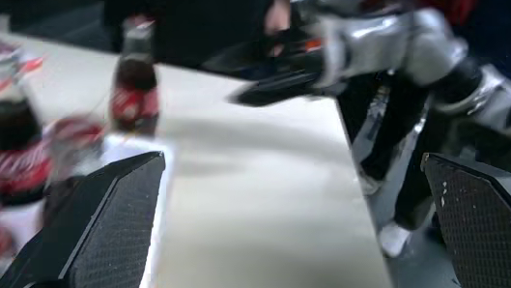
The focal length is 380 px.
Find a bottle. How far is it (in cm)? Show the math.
Pixel: (135, 107)
Edges: (115, 76), (156, 76)
Apparent size = 156 - 115 = 41 px
Physical size ≈ 4.4 cm
Depth = focal length × physical size / apparent size = 380 × 4.4 / 41 = 40.8 cm
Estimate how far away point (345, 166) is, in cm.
57.0
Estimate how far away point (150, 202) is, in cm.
9.1
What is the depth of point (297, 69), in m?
0.371
